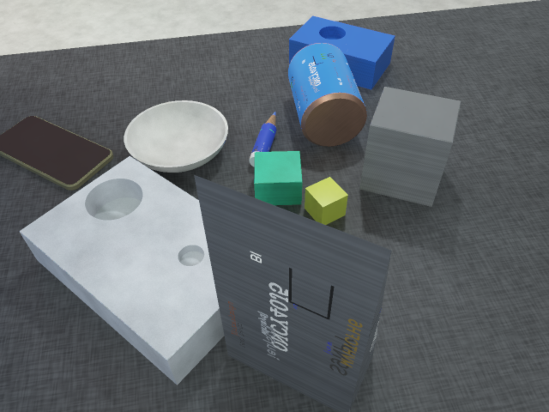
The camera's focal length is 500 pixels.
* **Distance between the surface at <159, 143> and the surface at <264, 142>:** 125 millimeters
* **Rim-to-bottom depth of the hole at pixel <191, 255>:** 9 millimeters
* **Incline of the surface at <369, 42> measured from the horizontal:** 0 degrees
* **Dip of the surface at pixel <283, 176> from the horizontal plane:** 0 degrees
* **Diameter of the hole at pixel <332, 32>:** 36 millimeters
